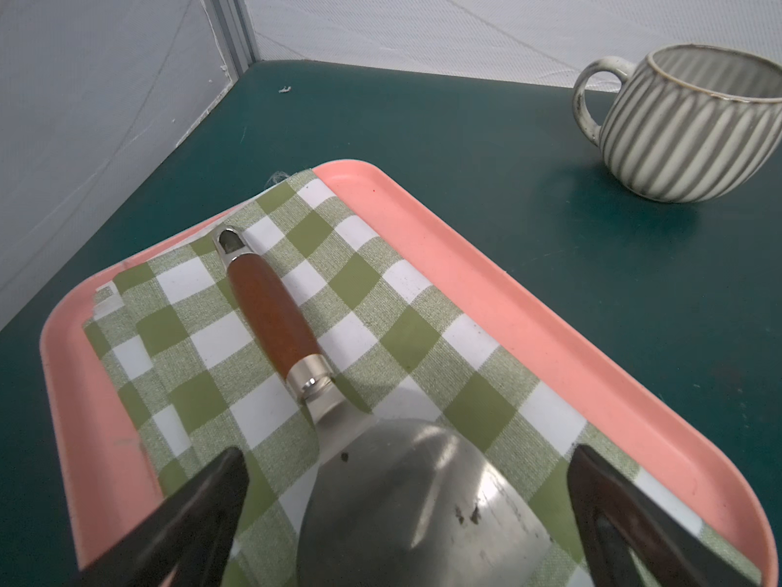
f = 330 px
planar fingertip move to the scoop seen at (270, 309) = left 67 mm / up 4 mm
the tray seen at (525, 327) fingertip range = 114 mm
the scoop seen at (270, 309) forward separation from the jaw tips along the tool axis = 78 mm
